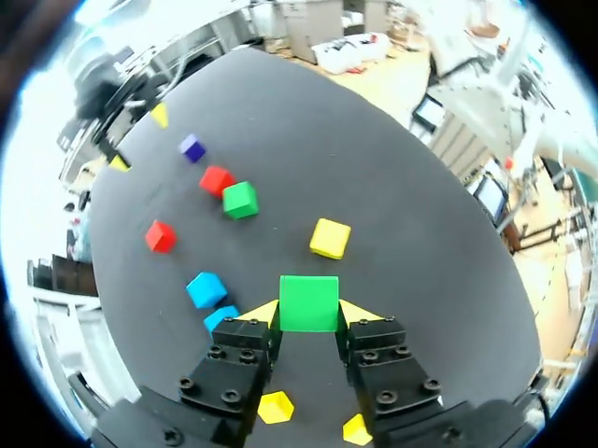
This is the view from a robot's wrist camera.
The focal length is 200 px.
If the small green cube at [239, 198] stays put, which way does the yellow cube at [331, 235] go to reach it, right or left? Left.
The purple cube at [192, 148] is the destination. Which way should the yellow cube at [331, 235] be pushed: left or right? Left.
Seen from the wrist camera, is moving the blue cube at [206, 289] toward the yellow cube at [331, 235] a move to the right or to the left? Right.
For grasp planning: is the width of the yellow cube at [331, 235] less than 5 cm? Yes or no? Yes.
In the camera image, is the small green cube at [239, 198] up or down from the blue cube at [206, 289]? Up.
Determine whether the yellow cube at [331, 235] is down or up from the purple cube at [192, 148] in the image. Down.
